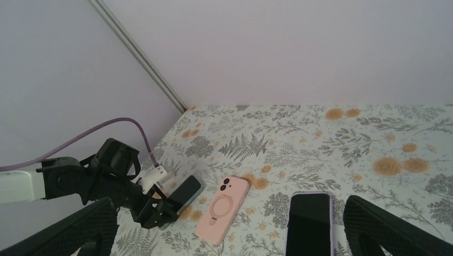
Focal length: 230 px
(1) How far must I translate sideways so my jaws align with the pink case at (212,226)?
Solution: left by 40 mm
(2) From the wrist camera, does the small phone at (310,224) show up left or right of the gripper?
Solution: right
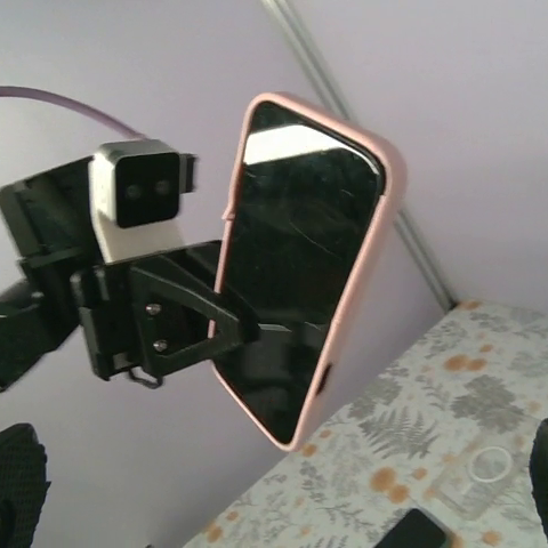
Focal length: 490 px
(3) How far must I translate sideways so my jaws align with the pink phone case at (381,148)?
Solution: right by 27 mm
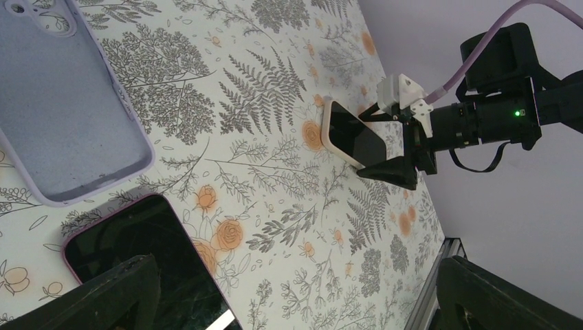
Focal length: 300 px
(4) How far must I translate sideways so my jaws align with the phone case at (75,144)?
Solution: left by 149 mm
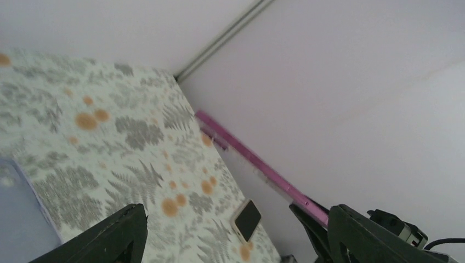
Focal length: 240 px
(5) How far must I translate sideways so my jaws align with the phone case at (29,236)?
Solution: left by 266 mm
